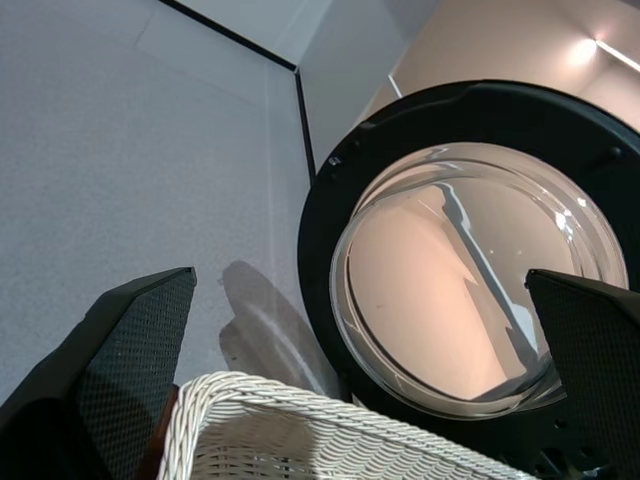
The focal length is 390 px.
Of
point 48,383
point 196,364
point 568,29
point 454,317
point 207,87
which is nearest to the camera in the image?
point 48,383

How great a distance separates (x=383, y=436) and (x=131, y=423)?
27.8 centimetres

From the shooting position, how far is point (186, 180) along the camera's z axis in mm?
943

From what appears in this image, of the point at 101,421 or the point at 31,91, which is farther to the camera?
the point at 31,91

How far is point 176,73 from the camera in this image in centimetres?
121.2

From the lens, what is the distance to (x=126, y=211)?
2.581 ft

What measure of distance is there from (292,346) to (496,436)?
0.450 metres

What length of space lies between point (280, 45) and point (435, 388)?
1.673 metres

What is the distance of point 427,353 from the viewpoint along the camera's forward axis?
1.444ft

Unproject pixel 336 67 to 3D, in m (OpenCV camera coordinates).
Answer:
(0.057, -0.618, 1.382)

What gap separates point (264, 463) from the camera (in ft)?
0.934

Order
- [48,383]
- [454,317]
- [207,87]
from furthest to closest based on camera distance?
[207,87] > [454,317] > [48,383]

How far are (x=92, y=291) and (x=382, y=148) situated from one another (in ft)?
1.736

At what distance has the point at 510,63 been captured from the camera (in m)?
0.961

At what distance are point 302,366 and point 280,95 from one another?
3.687 feet

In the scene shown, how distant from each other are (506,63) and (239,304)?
857 millimetres

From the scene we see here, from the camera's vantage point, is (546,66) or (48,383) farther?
(546,66)

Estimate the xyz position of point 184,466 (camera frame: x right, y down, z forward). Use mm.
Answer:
(-72, 119, 206)

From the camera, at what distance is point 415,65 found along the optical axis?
38.54 inches

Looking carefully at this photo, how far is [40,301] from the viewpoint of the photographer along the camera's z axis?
1.955ft

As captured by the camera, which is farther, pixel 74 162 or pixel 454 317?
pixel 74 162

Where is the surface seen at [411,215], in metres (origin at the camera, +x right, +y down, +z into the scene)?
(0.094, -0.028, 0.404)

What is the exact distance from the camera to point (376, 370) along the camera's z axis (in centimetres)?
44.6
